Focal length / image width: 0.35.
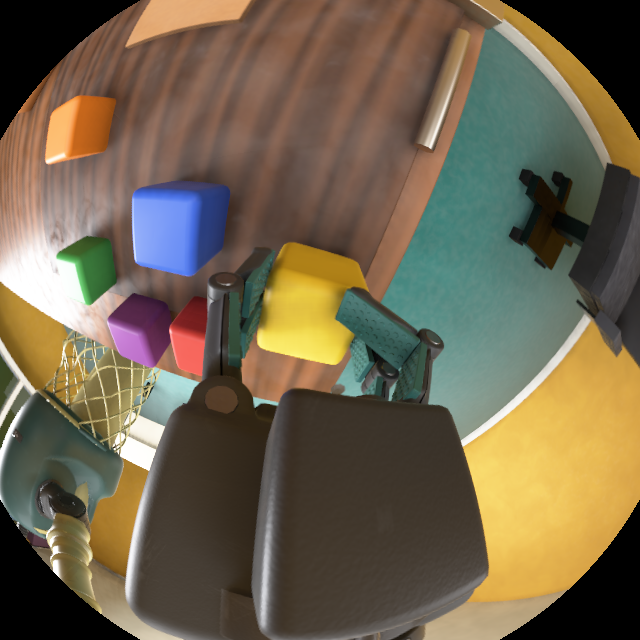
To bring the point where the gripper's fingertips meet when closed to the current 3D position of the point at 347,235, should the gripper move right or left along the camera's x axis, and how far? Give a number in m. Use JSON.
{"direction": "right", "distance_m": 0.027}

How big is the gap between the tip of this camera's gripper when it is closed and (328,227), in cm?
8.2

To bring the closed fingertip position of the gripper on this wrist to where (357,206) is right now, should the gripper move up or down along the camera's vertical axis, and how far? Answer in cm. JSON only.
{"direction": "up", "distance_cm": 8.6}

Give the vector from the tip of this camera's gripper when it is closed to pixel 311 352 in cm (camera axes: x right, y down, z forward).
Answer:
(-0.3, 2.9, 1.5)

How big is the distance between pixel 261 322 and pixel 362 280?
72mm

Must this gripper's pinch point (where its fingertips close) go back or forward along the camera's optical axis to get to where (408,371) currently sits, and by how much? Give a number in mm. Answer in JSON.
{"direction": "back", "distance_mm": 50}

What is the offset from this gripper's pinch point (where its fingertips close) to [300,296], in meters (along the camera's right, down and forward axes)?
(-0.008, -0.007, -0.011)

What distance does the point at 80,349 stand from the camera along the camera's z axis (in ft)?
4.746

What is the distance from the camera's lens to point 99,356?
4.838 ft

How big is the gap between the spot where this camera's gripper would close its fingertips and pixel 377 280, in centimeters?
10.3

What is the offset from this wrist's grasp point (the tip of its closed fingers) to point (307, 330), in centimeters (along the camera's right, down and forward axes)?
(-0.5, 1.3, 0.3)

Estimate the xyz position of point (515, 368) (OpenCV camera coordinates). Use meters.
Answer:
(1.862, 0.462, 1.489)

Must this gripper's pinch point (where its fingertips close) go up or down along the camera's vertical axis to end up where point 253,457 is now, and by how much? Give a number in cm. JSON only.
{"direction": "down", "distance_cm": 3.4}

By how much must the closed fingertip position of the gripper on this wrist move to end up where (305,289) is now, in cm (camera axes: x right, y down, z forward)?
(-0.5, -1.0, -1.4)

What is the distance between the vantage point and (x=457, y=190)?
731mm

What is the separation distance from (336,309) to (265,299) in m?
0.043

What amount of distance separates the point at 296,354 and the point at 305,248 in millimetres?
77

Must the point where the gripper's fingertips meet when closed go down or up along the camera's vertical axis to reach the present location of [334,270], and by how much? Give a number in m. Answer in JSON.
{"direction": "up", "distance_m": 0.025}

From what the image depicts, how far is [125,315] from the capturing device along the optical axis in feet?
0.590

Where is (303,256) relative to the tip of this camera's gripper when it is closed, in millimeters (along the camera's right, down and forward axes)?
(-8, -36, 8)
